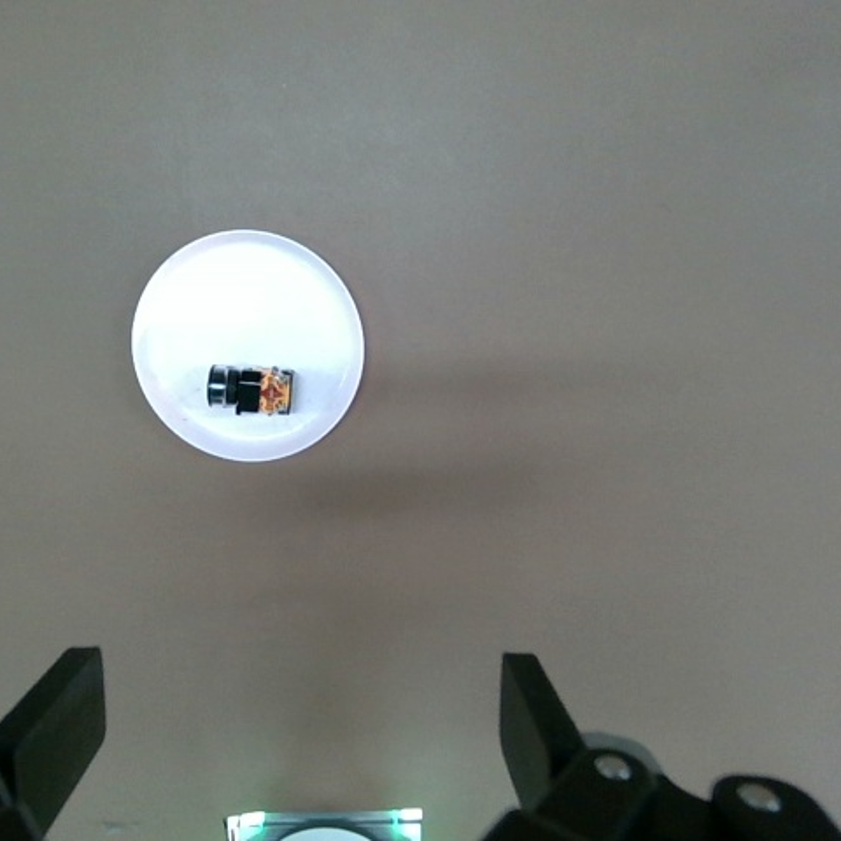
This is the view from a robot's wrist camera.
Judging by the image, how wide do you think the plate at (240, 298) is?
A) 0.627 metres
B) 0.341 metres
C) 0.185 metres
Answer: C)
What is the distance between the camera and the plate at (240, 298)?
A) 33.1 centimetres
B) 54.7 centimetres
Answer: B)
